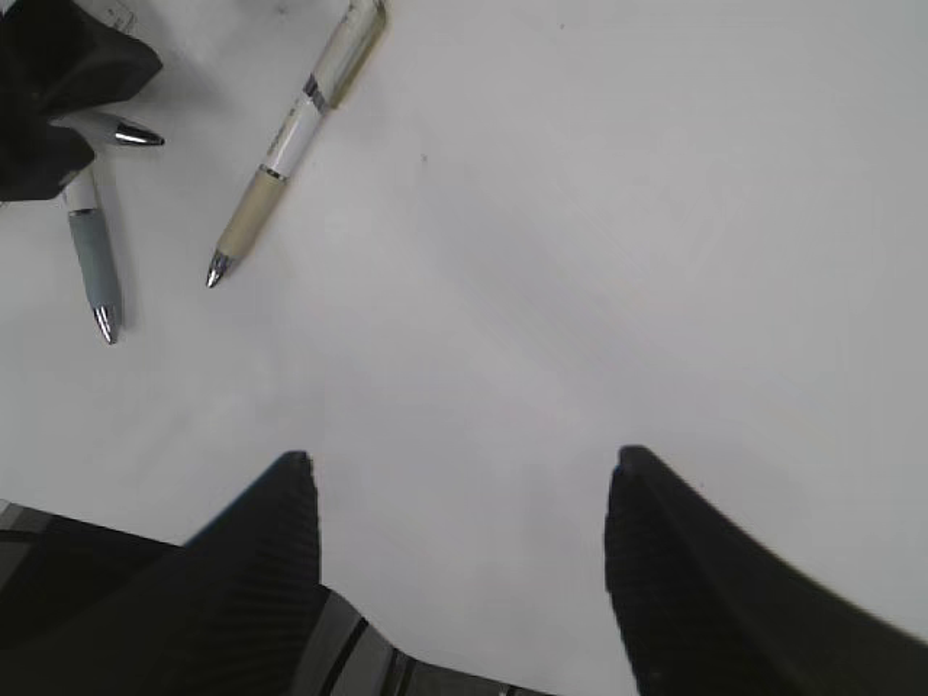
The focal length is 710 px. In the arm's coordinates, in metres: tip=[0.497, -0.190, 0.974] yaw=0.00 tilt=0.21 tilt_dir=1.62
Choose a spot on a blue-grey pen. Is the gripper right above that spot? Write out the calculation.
Blue-grey pen: at (89, 245)
Going straight down, the gripper lands at: (456, 289)
Error right in the picture ≈ -0.150 m
Error up in the picture ≈ 0.019 m
Picture right, in the arm's axes = (cos(yaw), sin(yaw)) = (cos(0.00), sin(0.00)) = (1.000, 0.000)
Picture up, in the arm's axes = (-sin(yaw), cos(yaw)) = (0.000, 1.000)
Move = error right × picture right + error up × picture up = -0.150 × (1.000, 0.000) + 0.019 × (0.000, 1.000) = (-0.150, 0.019) m
Target = tip + move = (0.497, -0.190) + (-0.150, 0.019) = (0.347, -0.171) m
Distance to move = √((-0.150)² + 0.019²) = 0.151 m
Lined up (within 0.02 m)? 0.151 ≥ 0.02, so no
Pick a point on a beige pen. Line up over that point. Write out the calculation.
Beige pen: at (289, 145)
Going straight down, the gripper lands at: (456, 289)
Error right in the picture ≈ -0.067 m
Error up in the picture ≈ 0.059 m
Picture right, in the arm's axes = (cos(yaw), sin(yaw)) = (cos(0.00), sin(0.00)) = (1.000, 0.000)
Picture up, in the arm's axes = (-sin(yaw), cos(yaw)) = (0.000, 1.000)
Move = error right × picture right + error up × picture up = -0.067 × (1.000, 0.000) + 0.059 × (0.000, 1.000) = (-0.067, 0.059) m
Target = tip + move = (0.497, -0.190) + (-0.067, 0.059) = (0.430, -0.131) m
Distance to move = √((-0.067)² + 0.059²) = 0.089 m
Already lined up (within 0.02 m)? 0.089 ≥ 0.02, so no
